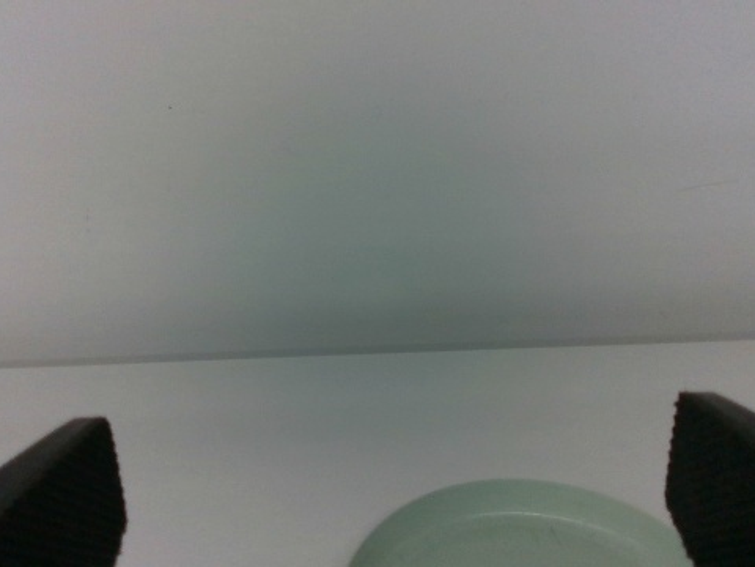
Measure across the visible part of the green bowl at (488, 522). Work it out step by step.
Physical size ≈ 15.6 cm
Edges: (381, 523), (661, 523)
Size in the image = 661 − 381 = 280 px
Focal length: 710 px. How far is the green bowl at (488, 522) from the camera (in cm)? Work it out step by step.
Depth = focal length × physical size / size in the image = 710 × 15.6 / 280 = 39.6 cm
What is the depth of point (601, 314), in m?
0.688
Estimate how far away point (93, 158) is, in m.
0.613
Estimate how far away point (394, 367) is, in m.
0.594
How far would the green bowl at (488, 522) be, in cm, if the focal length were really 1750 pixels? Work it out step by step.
Depth = focal length × physical size / size in the image = 1750 × 15.6 / 280 = 97.5 cm
